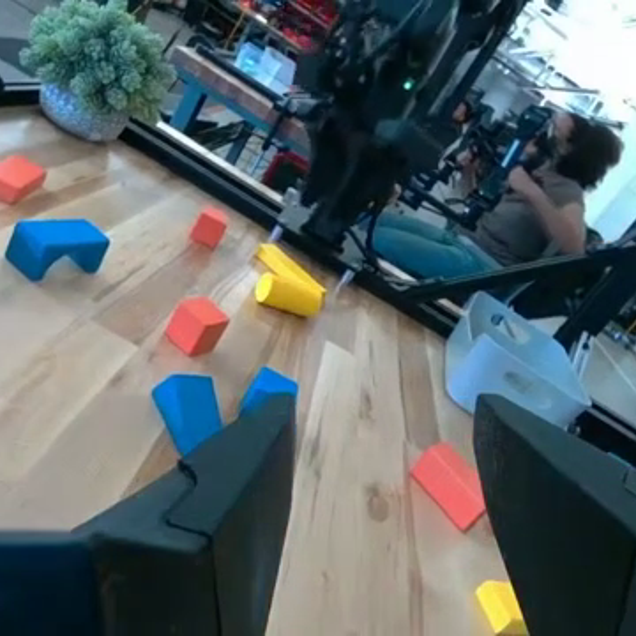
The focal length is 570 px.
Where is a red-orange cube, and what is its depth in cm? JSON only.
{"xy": [200, 320], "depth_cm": 41.4}
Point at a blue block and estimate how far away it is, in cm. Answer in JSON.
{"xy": [46, 239], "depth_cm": 38.5}
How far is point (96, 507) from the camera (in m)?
0.279
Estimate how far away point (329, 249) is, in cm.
75.1
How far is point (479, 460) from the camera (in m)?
0.105
